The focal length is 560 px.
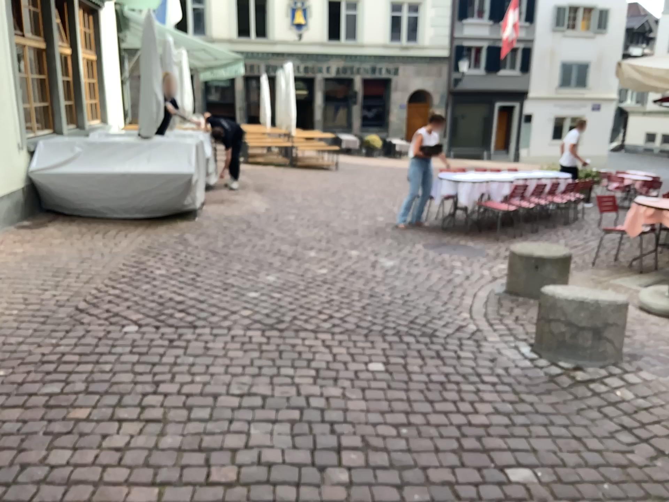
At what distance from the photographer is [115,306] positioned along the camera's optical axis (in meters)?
3.87

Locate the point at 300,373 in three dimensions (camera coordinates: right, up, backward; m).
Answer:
(-0.15, -0.66, -3.02)

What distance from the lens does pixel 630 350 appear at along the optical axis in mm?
3531

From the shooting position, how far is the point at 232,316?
3.82 m

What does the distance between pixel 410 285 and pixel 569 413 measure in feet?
7.44

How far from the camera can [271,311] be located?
3.98 m

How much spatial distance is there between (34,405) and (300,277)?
8.48 ft

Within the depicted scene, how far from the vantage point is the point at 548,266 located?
4691mm

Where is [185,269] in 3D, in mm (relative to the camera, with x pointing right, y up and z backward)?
(-1244, -156, -4867)

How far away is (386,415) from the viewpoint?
2637 millimetres

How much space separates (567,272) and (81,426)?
12.8ft

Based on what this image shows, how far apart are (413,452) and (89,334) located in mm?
2088

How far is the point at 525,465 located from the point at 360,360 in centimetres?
117

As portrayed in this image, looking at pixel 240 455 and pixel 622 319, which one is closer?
pixel 240 455

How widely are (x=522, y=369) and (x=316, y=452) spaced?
1.49 m

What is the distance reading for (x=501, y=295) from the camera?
15.7 feet

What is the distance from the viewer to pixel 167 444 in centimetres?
230

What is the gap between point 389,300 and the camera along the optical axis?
4.43m

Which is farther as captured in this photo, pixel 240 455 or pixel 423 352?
pixel 423 352

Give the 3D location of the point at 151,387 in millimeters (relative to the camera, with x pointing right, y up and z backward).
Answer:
(-876, -670, -2771)
